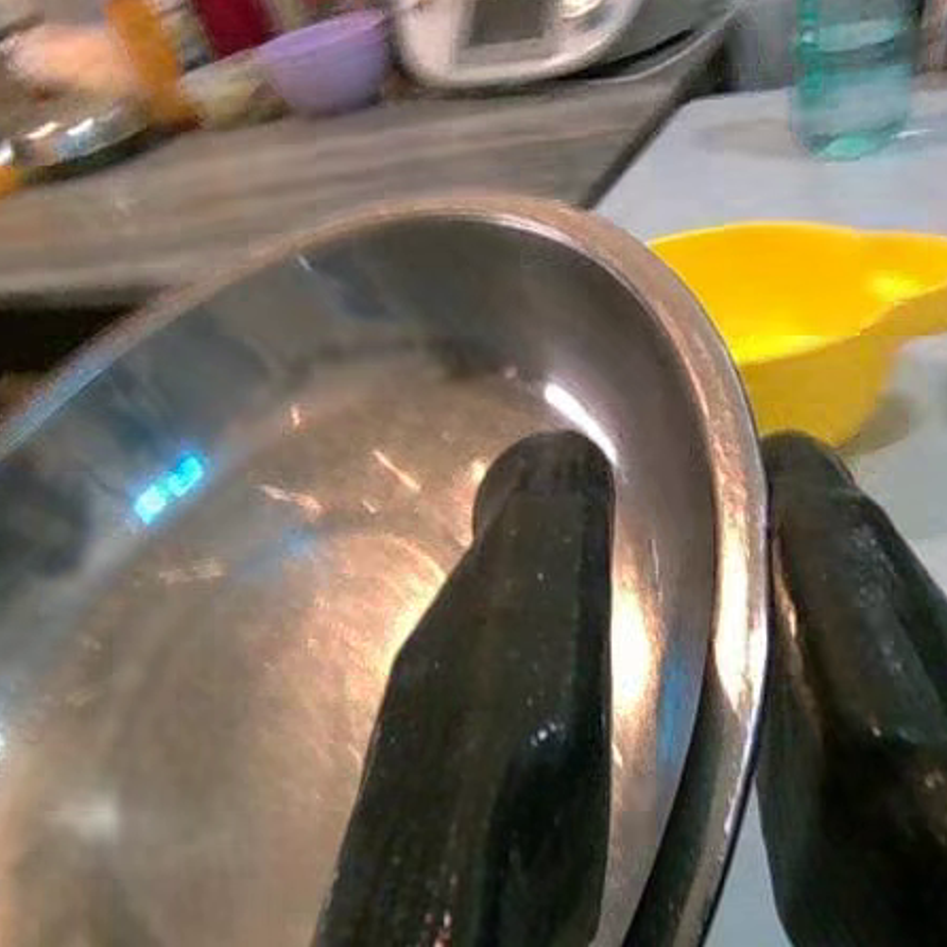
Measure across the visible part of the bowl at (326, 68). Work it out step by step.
Physical size ≈ 12.2 cm
Edge pixels: (275, 86), (388, 48)
Size in the image = √((388 - 275)² + (86 - 48)²) = 119 px
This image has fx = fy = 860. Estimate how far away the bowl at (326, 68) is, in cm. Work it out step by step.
Distance from the camera = focal length · physical size / size in the image = 860 · 12.2 / 119 = 88.2 cm
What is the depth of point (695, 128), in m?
0.63
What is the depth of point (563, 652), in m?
0.06
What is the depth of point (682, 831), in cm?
6.5
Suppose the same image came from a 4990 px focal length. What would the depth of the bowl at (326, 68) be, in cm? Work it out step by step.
Distance from the camera = focal length · physical size / size in the image = 4990 · 12.2 / 119 = 511.6 cm
